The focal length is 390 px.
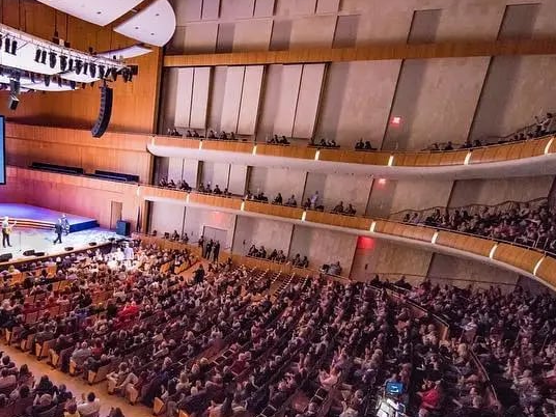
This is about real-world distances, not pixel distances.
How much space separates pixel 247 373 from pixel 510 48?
13.7m

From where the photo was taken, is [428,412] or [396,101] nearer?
[428,412]

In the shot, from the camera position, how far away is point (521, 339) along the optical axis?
880 centimetres

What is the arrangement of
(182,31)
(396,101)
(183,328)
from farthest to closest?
(182,31), (396,101), (183,328)

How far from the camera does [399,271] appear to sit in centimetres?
1639

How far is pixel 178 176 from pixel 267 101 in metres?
5.83

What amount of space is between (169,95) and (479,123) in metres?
13.9

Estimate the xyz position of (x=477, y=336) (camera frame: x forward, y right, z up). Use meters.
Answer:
(9.81, 4.63, -3.16)

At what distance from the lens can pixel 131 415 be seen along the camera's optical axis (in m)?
6.31

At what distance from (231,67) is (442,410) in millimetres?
16628

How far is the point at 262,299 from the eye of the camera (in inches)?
493

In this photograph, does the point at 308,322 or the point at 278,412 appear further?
the point at 308,322

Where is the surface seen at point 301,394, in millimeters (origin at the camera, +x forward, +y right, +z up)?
(7790, 408, -3873)

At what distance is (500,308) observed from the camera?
11112 mm

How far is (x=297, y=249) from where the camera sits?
18.2 metres

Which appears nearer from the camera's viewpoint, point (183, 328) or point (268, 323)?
point (183, 328)

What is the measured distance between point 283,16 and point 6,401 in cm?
1753

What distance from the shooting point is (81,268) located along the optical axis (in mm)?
12667

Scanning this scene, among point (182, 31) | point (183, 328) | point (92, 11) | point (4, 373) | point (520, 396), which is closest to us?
point (4, 373)

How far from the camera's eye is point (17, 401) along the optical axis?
16.9 ft

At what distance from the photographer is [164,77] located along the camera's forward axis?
2041cm

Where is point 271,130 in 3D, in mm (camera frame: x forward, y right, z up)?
(18719, -562, 3376)

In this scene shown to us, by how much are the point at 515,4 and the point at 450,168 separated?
5.98 meters
